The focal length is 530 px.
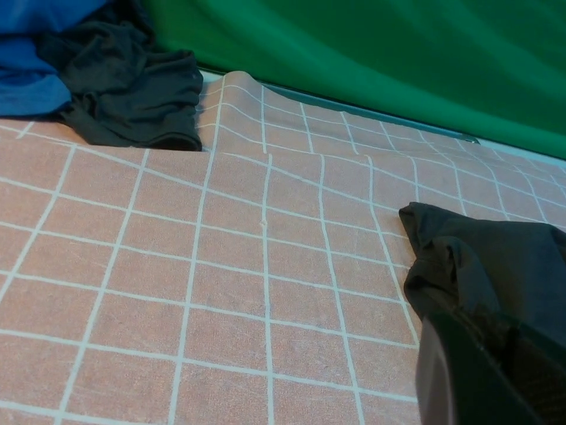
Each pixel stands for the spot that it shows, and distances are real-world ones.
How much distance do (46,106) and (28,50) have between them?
1.92 inches

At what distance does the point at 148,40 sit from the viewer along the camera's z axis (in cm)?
56.6

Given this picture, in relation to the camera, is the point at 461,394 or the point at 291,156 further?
the point at 291,156

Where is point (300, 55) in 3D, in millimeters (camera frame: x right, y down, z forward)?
(20, -183, 627)

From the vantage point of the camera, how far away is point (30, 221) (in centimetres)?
32.5

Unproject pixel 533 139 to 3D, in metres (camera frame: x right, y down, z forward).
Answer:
(0.322, -0.094, 0.705)

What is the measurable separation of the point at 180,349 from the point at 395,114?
47.7 cm

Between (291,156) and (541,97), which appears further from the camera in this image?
(541,97)

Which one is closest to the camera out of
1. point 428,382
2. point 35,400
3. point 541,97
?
point 428,382

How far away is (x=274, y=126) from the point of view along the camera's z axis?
541mm

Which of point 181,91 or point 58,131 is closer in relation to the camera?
point 58,131

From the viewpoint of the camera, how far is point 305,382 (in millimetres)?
285

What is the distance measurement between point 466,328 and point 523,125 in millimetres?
663

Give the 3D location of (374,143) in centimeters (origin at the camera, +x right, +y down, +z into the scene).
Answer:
(9.8, -7.5, 58.0)

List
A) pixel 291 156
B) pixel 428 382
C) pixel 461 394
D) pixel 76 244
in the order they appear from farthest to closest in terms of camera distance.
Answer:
pixel 291 156 > pixel 76 244 > pixel 428 382 > pixel 461 394

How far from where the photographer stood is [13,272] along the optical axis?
287 mm

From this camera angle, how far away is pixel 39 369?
0.245 meters

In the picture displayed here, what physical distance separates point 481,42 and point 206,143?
368mm

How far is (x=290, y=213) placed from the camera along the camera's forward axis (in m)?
0.417

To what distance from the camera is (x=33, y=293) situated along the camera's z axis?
0.280m

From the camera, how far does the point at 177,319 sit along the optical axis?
0.294m

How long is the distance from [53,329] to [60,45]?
277 millimetres
